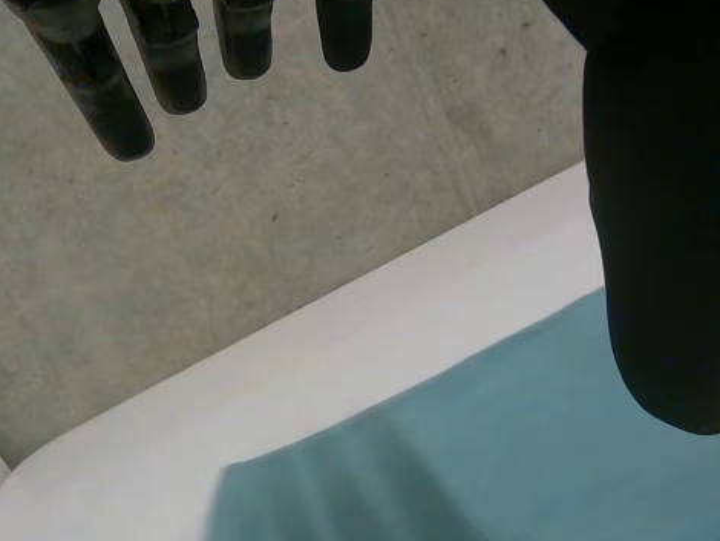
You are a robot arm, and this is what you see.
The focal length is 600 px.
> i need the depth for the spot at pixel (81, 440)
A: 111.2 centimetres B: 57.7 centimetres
B
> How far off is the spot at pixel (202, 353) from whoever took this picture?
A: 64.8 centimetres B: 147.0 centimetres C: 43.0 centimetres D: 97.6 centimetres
A
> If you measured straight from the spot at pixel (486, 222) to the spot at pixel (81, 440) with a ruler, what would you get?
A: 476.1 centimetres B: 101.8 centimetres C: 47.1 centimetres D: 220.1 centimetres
C
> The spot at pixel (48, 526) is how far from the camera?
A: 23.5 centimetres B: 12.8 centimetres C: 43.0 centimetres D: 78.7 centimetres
C
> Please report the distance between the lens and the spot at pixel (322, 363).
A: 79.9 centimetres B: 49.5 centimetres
B
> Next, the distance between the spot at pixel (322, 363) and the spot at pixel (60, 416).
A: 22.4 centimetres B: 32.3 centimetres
B
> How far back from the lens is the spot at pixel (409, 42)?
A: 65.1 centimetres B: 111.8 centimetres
A
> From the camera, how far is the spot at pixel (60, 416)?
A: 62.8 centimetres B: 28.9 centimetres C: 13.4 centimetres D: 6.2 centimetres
A
